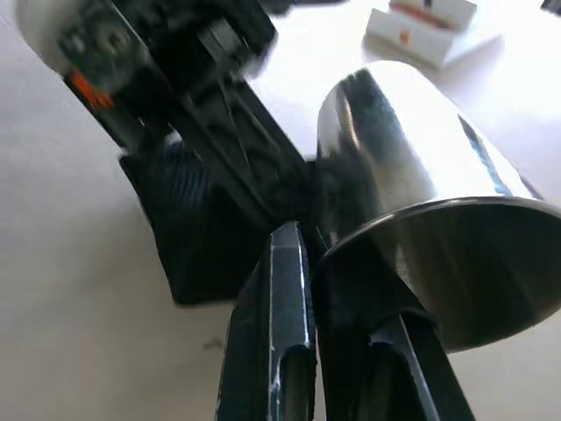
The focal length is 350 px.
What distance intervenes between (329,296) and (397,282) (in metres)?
0.013

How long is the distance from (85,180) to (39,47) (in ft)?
0.321

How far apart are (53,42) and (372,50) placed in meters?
0.280

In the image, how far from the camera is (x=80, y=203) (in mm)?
181

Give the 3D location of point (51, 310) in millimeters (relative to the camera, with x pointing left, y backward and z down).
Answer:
(96, -146, 43)

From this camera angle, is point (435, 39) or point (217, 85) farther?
point (435, 39)

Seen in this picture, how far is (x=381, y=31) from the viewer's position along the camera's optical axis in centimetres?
33.2

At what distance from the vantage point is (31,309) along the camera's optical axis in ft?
0.479

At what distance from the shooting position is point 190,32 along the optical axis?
0.112 metres

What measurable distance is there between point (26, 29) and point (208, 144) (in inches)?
2.44

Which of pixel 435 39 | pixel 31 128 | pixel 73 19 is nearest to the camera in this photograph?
pixel 73 19

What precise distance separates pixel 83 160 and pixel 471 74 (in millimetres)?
316

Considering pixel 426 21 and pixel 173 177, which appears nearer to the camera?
pixel 173 177

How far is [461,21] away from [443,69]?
0.041 metres

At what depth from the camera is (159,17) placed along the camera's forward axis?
106 millimetres

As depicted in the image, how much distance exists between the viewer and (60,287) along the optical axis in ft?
0.502

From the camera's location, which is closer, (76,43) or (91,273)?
(76,43)

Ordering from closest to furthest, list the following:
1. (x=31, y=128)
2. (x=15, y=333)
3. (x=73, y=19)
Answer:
(x=73, y=19) < (x=15, y=333) < (x=31, y=128)

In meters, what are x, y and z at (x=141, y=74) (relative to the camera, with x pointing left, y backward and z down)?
(0.042, -0.108, -0.043)

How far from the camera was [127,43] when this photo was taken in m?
0.102

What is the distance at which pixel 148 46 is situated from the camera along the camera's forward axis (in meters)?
0.108

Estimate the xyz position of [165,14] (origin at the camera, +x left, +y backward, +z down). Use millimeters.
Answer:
(35, -106, -60)

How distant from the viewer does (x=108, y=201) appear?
0.600ft
